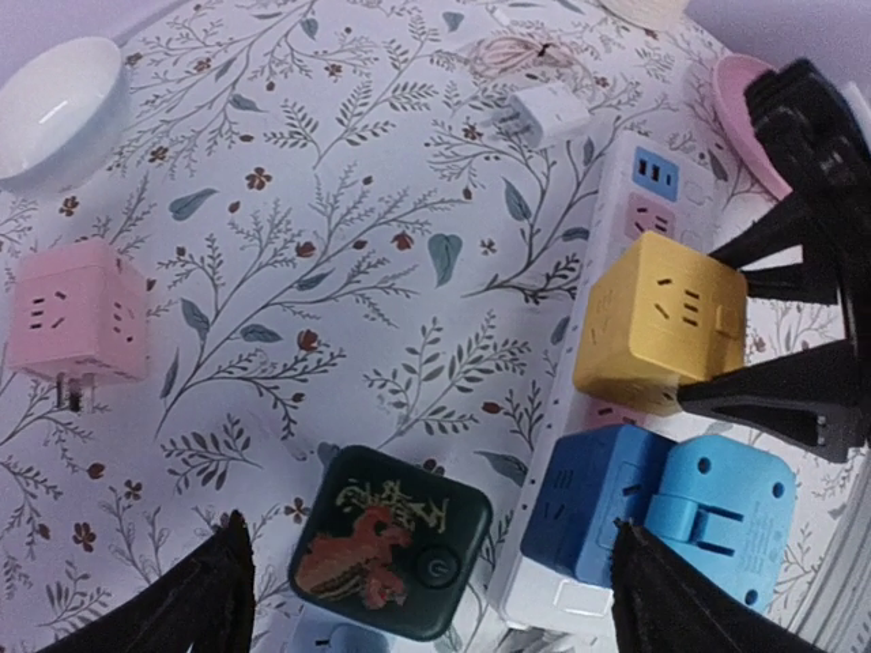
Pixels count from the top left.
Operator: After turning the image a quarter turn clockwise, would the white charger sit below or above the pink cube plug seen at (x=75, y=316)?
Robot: below
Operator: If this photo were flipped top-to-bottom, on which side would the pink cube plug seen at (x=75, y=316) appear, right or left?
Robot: left
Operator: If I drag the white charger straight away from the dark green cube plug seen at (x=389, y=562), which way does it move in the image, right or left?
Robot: right
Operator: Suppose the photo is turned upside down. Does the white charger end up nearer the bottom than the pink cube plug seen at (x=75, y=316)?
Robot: yes
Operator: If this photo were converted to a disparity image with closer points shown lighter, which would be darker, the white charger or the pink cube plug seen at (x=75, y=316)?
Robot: the white charger
